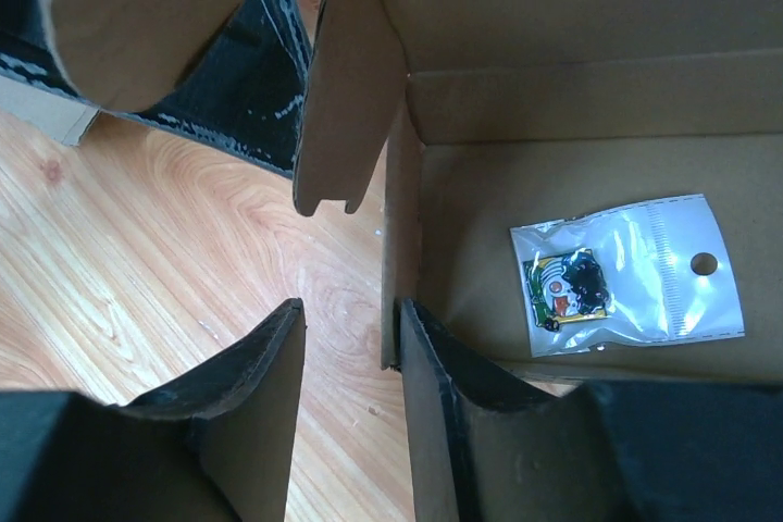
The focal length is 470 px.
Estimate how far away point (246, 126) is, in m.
0.103
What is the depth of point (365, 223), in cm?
20.4
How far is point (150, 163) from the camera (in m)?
0.237
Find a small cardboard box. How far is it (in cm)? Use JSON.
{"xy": [571, 108], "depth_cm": 16.6}
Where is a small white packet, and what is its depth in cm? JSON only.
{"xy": [625, 272], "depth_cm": 17.1}
